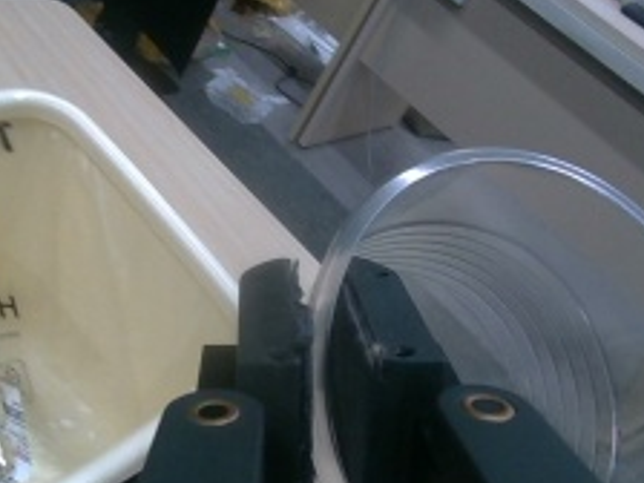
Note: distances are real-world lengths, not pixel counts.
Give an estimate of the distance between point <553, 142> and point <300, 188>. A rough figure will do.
0.6m
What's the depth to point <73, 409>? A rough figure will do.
0.3m
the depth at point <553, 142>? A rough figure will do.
1.5m
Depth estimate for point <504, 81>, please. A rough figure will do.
1.5m
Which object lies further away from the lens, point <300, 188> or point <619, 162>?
point <300, 188>
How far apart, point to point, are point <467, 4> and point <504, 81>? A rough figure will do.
0.2m
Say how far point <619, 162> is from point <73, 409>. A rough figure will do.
1.4m
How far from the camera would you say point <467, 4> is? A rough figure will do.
1.5m
